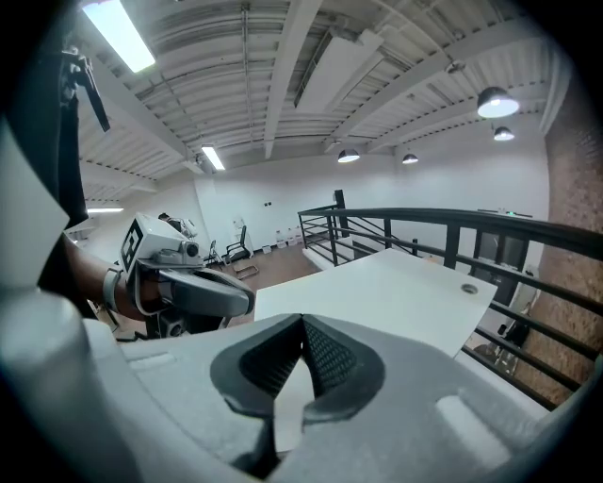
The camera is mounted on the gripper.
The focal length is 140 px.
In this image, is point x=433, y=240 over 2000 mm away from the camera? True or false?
true

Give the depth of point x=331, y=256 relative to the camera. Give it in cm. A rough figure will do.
Roughly 232 cm.

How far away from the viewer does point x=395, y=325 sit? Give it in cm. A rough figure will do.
It's 31 cm away.

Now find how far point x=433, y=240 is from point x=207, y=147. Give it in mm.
Straight line: 6432 mm.

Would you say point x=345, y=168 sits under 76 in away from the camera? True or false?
false

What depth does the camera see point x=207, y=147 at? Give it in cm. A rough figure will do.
Looks like 172 cm.

